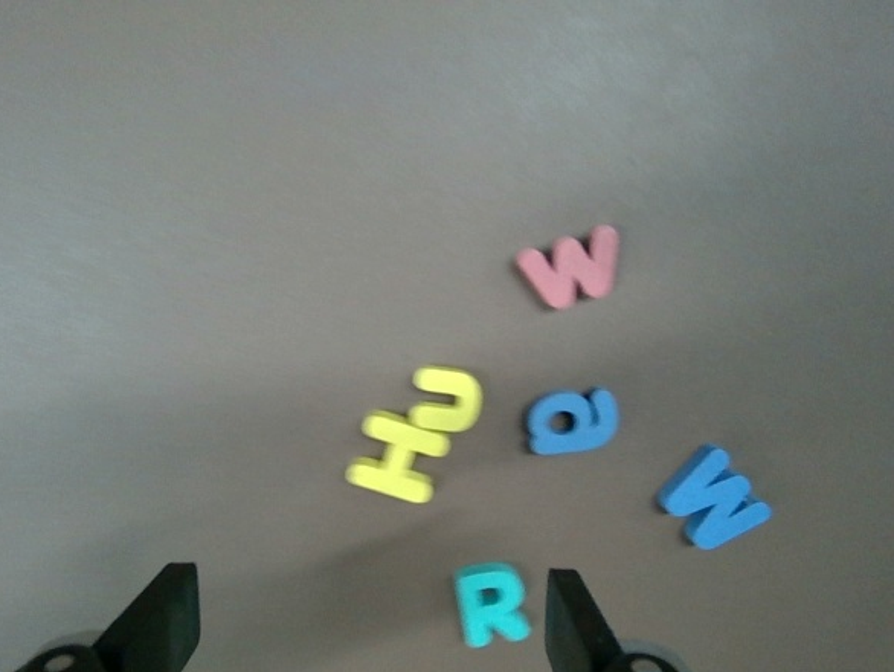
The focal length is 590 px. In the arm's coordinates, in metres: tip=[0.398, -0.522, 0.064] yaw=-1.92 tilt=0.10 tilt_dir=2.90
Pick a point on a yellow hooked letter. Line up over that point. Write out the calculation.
Yellow hooked letter: at (464, 399)
Going straight down, the gripper lands at: (382, 493)
Offset right in the picture ~ 0.032 m
Offset up in the picture ~ 0.039 m
Picture right, in the arm's axes = (cos(yaw), sin(yaw)) = (cos(-1.92), sin(-1.92)) = (-0.342, -0.940)
Picture up, in the arm's axes = (-sin(yaw), cos(yaw)) = (0.940, -0.342)
Move = offset right * picture right + offset up * picture up = 0.032 * (-0.342, -0.940) + 0.039 * (0.940, -0.342) = (0.026, -0.043) m
New position = tip + move = (0.398, -0.522) + (0.026, -0.043) = (0.424, -0.565) m
Length of the move = sqrt(0.026**2 + (-0.043)**2) = 0.050 m
Lined up before the move (within 0.02 m)? 0.050 >= 0.02, so no
